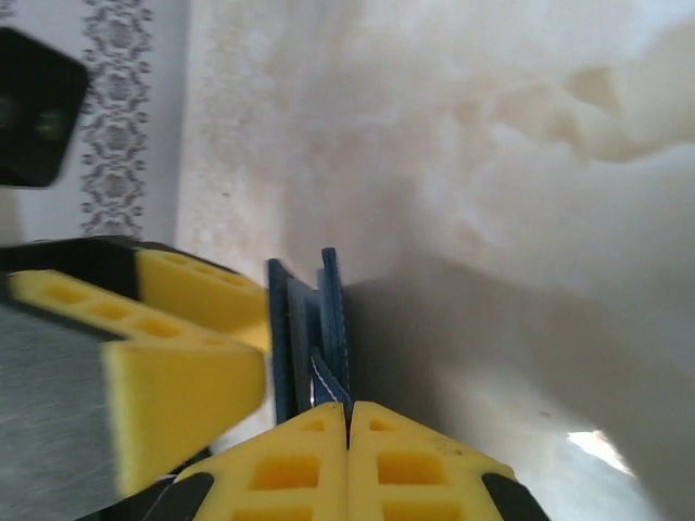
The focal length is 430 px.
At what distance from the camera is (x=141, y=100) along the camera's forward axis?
529 mm

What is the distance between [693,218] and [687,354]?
0.081 ft

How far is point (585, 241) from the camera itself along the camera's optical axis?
93mm

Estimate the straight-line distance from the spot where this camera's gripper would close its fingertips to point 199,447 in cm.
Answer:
3.7

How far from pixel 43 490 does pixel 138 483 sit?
20 mm

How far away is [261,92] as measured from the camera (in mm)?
275

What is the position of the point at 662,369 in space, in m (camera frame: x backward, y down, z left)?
(-0.080, 0.020, -0.060)

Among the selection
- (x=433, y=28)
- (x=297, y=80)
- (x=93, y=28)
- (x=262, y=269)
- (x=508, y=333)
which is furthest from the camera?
(x=93, y=28)

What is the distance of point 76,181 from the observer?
20.35 inches

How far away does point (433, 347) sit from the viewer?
135 millimetres

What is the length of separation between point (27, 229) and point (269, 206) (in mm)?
418

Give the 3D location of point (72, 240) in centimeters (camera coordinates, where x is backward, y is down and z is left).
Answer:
(-15.0, -0.9, 9.7)

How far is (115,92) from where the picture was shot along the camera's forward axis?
514 mm

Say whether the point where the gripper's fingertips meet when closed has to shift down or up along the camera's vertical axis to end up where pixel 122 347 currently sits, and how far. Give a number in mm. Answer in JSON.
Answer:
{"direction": "up", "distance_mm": 18}

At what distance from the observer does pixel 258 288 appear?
0.544 ft

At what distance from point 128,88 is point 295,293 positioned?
1.691ft

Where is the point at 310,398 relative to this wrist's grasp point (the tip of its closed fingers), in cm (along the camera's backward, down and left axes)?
(-2.8, 0.3, 1.1)

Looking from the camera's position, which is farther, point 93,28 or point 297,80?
point 93,28

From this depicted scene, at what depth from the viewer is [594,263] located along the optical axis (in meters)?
0.092

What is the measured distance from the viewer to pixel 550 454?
0.100 m

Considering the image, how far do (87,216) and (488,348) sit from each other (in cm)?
55.9

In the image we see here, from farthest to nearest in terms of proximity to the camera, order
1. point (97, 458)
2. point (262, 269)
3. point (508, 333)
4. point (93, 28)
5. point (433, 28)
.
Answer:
point (93, 28)
point (262, 269)
point (433, 28)
point (508, 333)
point (97, 458)

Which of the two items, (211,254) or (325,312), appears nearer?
(325,312)

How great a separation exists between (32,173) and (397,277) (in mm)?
123

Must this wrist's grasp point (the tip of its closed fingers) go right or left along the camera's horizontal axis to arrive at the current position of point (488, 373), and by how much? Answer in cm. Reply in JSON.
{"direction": "right", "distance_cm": 3.8}

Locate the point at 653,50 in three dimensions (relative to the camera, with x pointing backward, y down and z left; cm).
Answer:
(-8.2, -4.2, -5.9)

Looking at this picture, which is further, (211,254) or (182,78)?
(182,78)
